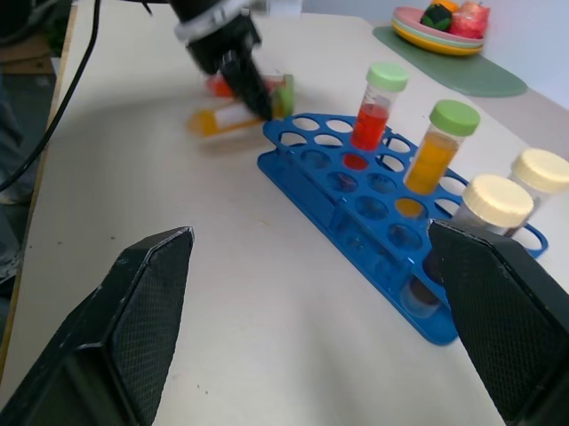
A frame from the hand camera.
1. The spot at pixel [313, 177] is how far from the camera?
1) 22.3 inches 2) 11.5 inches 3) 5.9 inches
2) 11.5 inches
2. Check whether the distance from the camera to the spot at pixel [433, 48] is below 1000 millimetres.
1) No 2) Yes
2) Yes
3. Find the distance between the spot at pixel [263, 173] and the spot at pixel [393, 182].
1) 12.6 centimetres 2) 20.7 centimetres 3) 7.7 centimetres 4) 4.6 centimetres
1) 12.6 centimetres
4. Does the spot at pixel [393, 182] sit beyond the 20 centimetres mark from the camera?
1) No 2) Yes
2) Yes
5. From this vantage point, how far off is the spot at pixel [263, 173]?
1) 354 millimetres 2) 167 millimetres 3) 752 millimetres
1) 354 millimetres
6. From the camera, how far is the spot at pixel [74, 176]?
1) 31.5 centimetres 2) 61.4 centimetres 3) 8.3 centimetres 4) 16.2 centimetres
1) 31.5 centimetres
